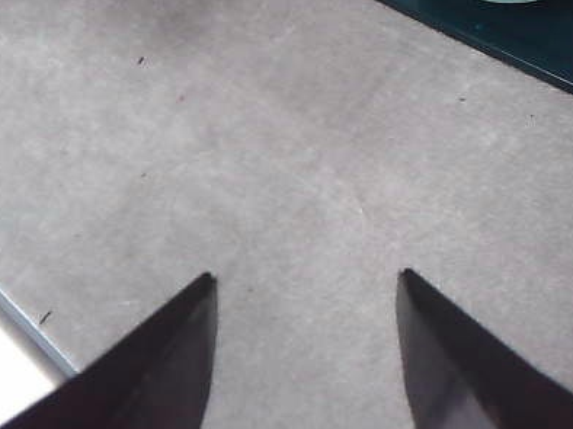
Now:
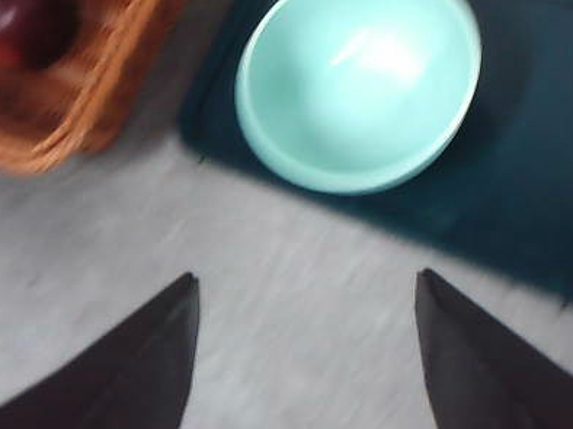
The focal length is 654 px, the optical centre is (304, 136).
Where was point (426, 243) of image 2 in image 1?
[553, 71]
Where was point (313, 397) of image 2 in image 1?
[404, 198]
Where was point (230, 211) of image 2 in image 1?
[347, 22]
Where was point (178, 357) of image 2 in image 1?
on the gripper
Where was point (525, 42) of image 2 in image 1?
out of view
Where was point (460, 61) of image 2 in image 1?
out of view
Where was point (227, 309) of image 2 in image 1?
[330, 109]
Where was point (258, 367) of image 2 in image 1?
[352, 164]
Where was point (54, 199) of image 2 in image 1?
out of view
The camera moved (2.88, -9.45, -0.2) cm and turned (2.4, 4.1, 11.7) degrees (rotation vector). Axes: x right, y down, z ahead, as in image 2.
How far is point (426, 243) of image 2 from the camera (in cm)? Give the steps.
In image 1: (553, 71)
Lens distortion: small
Corrected for the turn = (553, 71) rotated by (-2.4, -4.1, -11.7) degrees = (485, 57)
Shift in y = 57 - 243 = -186 px
Pixels from centre = 57 - 136 = -79 px
Depth = (focal length · move down - pixels from centre · move ahead) / shift = (654 · (-9.45) - (-79) · (-0.2)) / (-186) = (-6180.3 - 15.8) / (-186) = -6196.1 / (-186) = 33.3 cm
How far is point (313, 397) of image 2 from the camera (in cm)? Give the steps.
In image 1: (404, 198)
Lens distortion: small
Corrected for the turn = (404, 198) rotated by (-2.4, -4.1, -11.7) degrees = (370, 208)
Shift in y = 208 - 397 = -189 px
Pixels from centre = 208 - 136 = 72 px
Depth = (focal length · move down - pixels from centre · move ahead) / shift = (654 · (-9.45) - 72 · (-0.2)) / (-189) = (-6180.3 - (-14.4)) / (-189) = -6165.9 / (-189) = 32.6 cm
